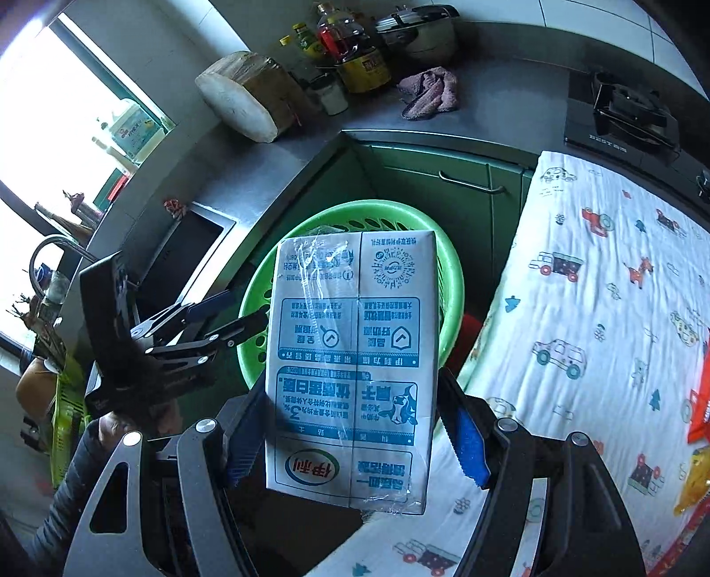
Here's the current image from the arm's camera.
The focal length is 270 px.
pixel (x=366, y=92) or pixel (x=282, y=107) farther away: Pixel (x=366, y=92)
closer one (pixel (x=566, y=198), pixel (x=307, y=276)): Pixel (x=307, y=276)
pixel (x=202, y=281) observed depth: 47 cm
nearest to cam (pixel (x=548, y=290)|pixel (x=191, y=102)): Pixel (x=548, y=290)
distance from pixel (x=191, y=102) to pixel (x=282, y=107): 46 cm
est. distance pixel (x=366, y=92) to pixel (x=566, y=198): 59 cm
